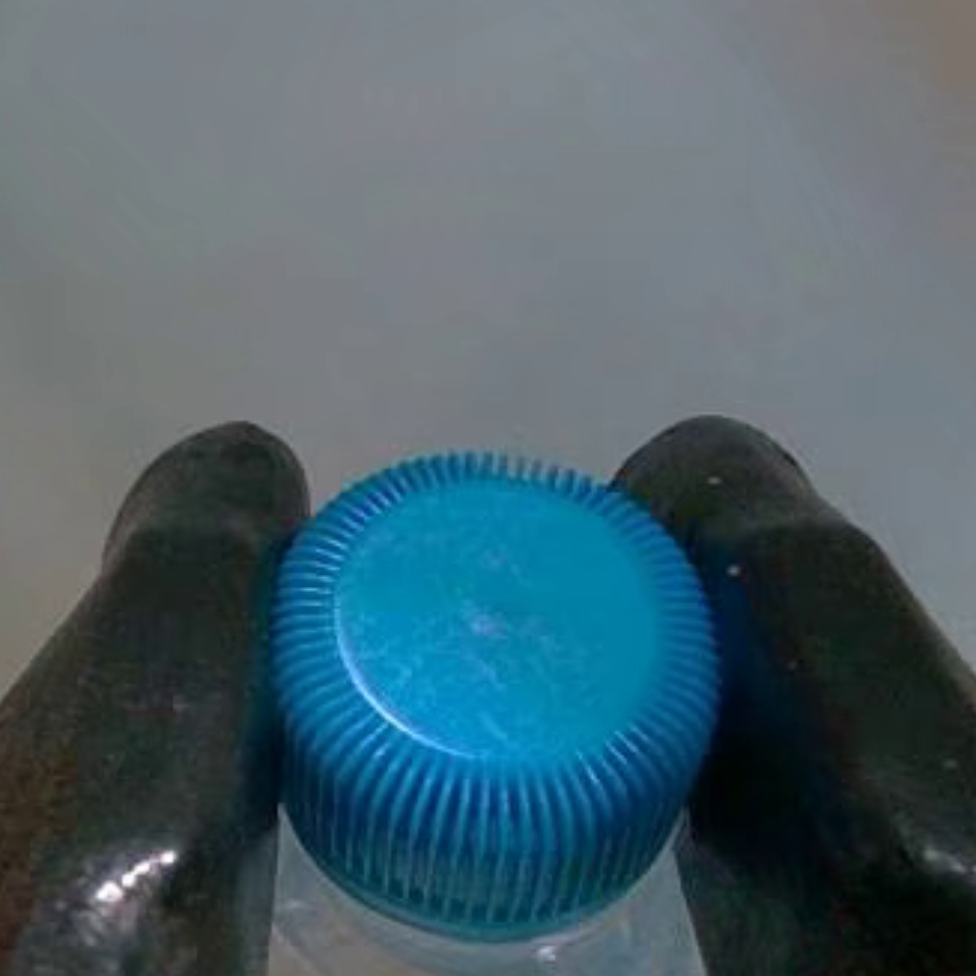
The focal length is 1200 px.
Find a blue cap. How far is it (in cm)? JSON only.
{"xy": [490, 729], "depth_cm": 6.9}
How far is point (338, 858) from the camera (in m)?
0.072
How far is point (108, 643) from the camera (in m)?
0.068
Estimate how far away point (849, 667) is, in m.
0.066
